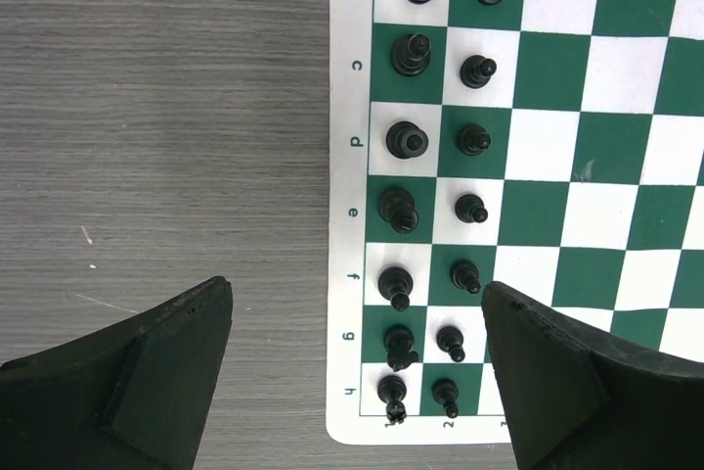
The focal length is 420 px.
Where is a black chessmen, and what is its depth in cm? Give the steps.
Location: (395, 283)
Endpoints: (386, 298), (410, 276)
Span in the image = √((410 − 386)² + (298 − 276)²) = 33 px
True span ≈ 1.8 cm
Depth = focal length × true span ÷ span in the image = 420 × 1.8 ÷ 33 = 22.9 cm
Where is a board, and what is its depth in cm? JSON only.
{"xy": [623, 176], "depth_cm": 23.0}
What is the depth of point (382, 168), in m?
0.22
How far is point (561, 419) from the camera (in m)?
0.09
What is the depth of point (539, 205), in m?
0.23
